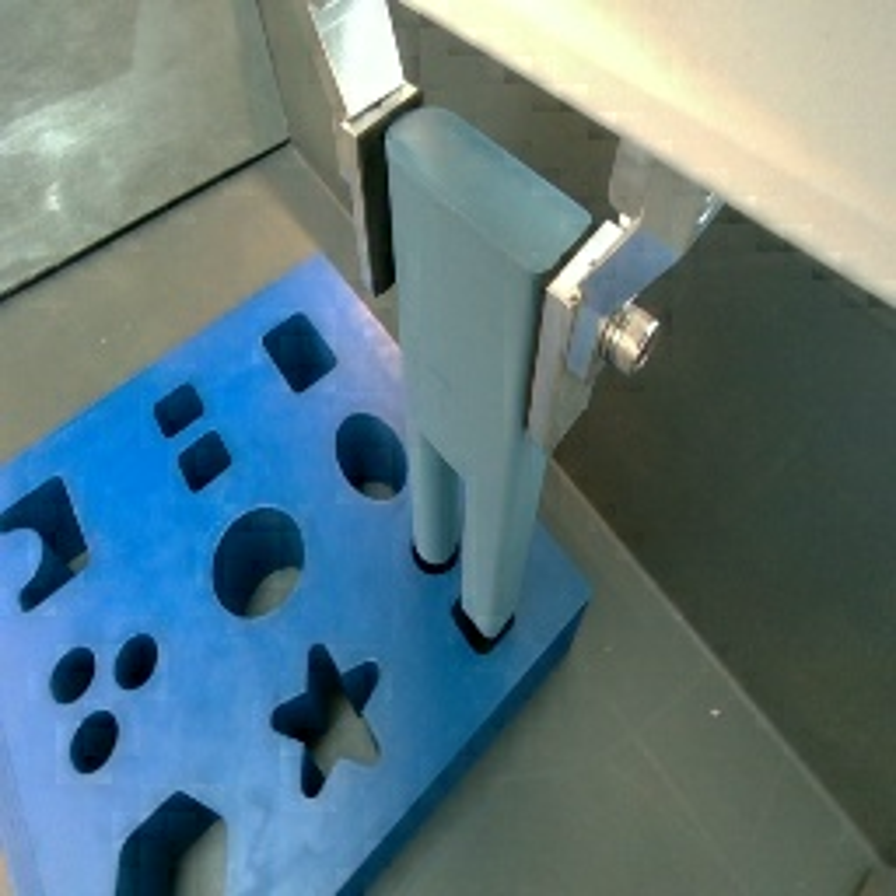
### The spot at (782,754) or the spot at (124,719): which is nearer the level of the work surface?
The spot at (782,754)

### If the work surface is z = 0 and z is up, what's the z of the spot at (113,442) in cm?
Approx. 4.8 cm

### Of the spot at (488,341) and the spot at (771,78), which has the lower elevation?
The spot at (488,341)

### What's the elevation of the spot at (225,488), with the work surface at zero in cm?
Approx. 4.8 cm

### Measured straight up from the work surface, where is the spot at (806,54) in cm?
Approx. 24.8 cm

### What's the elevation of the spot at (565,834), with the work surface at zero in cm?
Approx. 0.0 cm

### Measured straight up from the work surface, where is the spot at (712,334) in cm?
Approx. 10.7 cm

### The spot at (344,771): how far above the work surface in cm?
Approx. 4.9 cm

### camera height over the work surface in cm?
Approx. 28.0 cm

